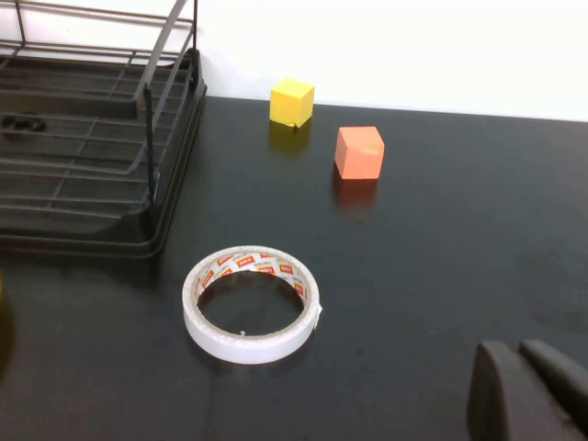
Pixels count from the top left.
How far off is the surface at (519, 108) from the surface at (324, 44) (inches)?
My estimate is 9.9 in.

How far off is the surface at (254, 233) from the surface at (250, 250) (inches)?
My estimate is 1.8 in.

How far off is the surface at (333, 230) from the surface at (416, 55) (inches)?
My estimate is 10.9 in.

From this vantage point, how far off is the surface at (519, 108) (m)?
Somewhere near 0.678 m.

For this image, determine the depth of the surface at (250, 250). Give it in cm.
Its depth is about 41.3 cm.

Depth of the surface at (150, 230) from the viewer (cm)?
41.8 cm from the camera.

